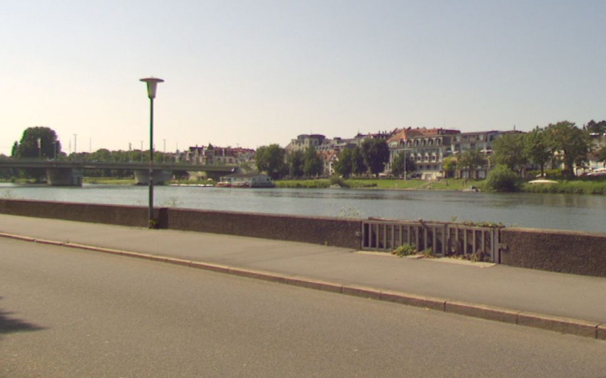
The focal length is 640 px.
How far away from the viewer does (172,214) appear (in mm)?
17041

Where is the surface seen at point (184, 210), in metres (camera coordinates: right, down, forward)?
(-3.07, 0.53, 17.17)

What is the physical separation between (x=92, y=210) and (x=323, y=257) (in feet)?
36.7

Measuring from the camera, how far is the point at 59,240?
16.0m

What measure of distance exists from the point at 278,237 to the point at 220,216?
2.09 metres

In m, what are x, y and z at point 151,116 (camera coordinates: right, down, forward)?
(-4.02, -1.91, 17.66)

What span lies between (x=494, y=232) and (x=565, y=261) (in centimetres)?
131

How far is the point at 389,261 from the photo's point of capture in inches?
429

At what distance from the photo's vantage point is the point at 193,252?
1270cm

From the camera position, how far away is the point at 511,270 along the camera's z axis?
9.72 meters

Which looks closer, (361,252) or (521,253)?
(521,253)

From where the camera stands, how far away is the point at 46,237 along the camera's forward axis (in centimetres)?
1673

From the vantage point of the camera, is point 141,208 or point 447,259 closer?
point 447,259

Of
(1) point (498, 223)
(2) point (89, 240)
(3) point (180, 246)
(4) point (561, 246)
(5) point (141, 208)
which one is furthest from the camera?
(5) point (141, 208)

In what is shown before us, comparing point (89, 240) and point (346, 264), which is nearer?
point (346, 264)

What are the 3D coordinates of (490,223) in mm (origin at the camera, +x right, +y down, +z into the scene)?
(3085, 547, 10362)

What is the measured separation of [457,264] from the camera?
34.0 feet

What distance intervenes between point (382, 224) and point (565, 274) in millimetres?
3618

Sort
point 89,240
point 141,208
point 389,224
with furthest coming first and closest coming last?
point 141,208 → point 89,240 → point 389,224

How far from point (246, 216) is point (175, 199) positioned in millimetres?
5031

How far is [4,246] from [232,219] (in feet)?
17.0

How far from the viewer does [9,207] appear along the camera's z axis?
25060mm

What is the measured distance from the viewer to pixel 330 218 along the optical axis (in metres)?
13.3
